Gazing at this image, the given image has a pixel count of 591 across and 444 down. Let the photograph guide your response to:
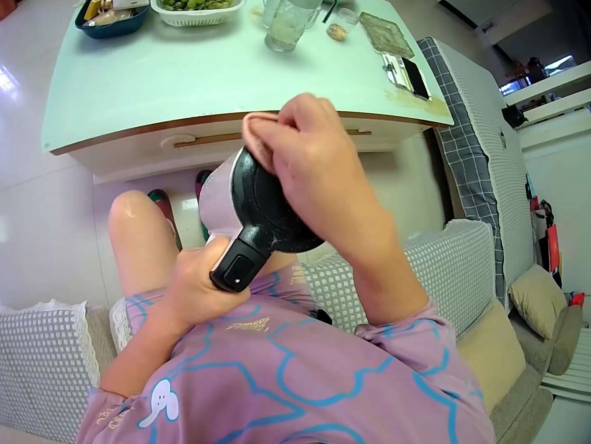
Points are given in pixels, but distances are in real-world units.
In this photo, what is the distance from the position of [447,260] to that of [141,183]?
108.6cm

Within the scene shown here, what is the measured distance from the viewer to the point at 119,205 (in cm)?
36.9

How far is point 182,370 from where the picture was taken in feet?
0.685

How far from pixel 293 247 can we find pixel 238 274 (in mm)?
62

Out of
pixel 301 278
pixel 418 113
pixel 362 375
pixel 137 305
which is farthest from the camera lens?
pixel 418 113

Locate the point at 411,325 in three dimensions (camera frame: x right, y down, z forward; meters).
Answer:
(0.143, 0.120, 0.266)

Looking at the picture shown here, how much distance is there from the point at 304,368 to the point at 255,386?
0.051 meters

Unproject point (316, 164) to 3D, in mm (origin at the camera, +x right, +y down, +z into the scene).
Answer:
(16, -42, 186)

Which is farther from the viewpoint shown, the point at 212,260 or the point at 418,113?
the point at 418,113

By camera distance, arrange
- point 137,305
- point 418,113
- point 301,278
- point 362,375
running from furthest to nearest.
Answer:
point 418,113 > point 301,278 > point 137,305 > point 362,375

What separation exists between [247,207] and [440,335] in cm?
25.8

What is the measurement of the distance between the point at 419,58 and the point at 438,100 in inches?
7.58

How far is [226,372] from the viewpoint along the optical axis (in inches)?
8.36

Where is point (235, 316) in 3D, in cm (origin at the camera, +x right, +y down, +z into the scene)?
(-8.4, 13.6, 34.3)

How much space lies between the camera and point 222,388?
0.192 metres

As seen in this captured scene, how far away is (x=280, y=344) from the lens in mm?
257

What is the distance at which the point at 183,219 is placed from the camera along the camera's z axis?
2.773 ft

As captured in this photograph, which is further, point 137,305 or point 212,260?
point 137,305

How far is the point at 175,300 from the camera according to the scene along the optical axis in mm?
240

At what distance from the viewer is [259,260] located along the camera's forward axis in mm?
240

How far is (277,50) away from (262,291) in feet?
1.886

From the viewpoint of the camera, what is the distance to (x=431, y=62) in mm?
1006
